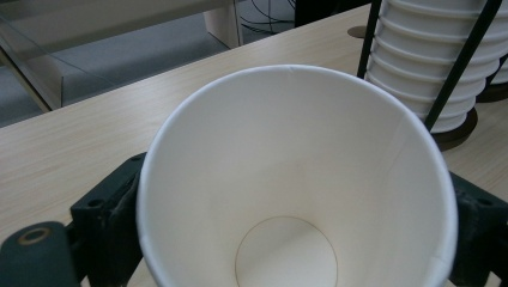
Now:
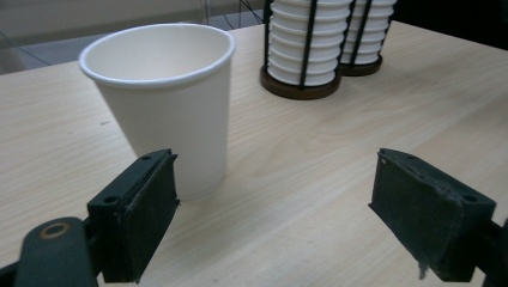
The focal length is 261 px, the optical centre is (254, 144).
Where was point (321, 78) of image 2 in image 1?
[453, 121]
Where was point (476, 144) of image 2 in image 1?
out of view
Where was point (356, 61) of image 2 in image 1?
[493, 80]
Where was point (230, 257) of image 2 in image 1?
out of view
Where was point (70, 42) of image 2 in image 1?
[98, 44]
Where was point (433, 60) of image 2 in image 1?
out of view
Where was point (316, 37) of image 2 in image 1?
[465, 66]
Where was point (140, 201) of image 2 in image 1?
on the gripper
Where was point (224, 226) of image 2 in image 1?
out of view
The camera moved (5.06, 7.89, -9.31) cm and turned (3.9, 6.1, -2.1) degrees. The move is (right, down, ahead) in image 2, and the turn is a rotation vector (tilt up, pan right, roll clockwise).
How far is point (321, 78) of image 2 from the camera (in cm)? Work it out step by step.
Match in image 1: (453, 121)
Lens distortion: small
With the camera's turn undone = (453, 121) rotated by (-3.9, -6.1, 2.1) degrees = (412, 146)
Parallax in x = 412 − 321 = 91 px
Pixels from centre = 412 − 254 = 158 px
Depth = (focal length × move right − pixels from centre × move ahead) / parallax = (261 × 5.06 − 158 × (-9.31)) / 91 = (1320.66 − (-1470.98)) / 91 = 2791.64 / 91 = 30.7 cm
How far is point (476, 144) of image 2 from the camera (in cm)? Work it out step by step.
Match in image 1: out of view, so can't triangulate
Estimated depth ≈ 25.2 cm
